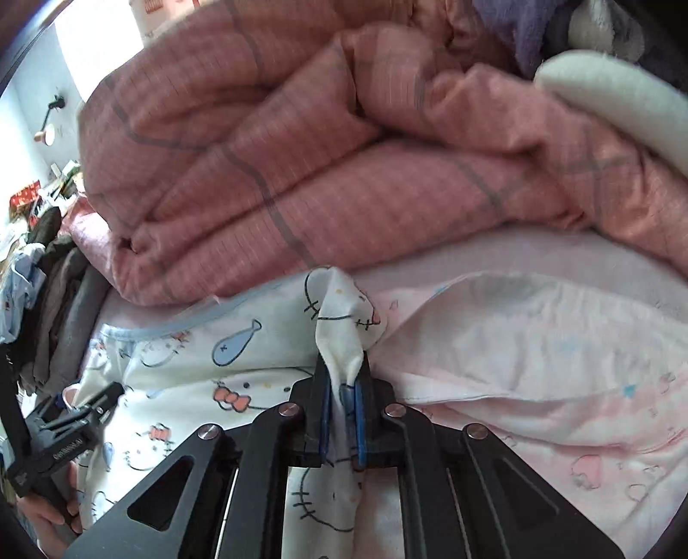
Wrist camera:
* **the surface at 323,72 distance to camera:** 0.139 meters
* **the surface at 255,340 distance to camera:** 0.121 meters
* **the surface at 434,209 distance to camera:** 0.141 meters
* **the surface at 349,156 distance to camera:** 0.176 meters
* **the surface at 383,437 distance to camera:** 0.068 meters
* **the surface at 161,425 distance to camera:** 0.113 meters
